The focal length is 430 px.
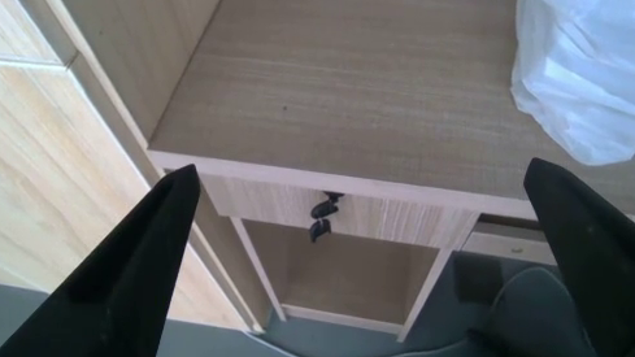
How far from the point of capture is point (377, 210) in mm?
446

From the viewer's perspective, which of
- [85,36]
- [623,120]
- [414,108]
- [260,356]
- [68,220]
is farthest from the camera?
[260,356]

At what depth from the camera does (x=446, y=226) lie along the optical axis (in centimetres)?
45.3

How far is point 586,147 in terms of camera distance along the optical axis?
14.33 inches

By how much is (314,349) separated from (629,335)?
964mm

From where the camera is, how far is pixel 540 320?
988 mm

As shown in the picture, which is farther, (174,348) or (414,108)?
(174,348)

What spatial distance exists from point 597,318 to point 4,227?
710mm

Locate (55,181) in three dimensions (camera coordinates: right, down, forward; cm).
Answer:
(-27.8, 0.3, 45.0)

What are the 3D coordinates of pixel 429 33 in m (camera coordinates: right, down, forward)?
(0.124, -0.161, 0.477)

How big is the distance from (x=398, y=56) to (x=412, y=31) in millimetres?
45

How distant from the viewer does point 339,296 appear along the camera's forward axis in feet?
3.026

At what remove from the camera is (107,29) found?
0.327 m

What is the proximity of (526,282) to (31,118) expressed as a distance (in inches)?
41.86

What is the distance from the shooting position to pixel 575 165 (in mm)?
377

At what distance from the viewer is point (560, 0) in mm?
333

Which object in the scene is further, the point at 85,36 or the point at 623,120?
the point at 623,120
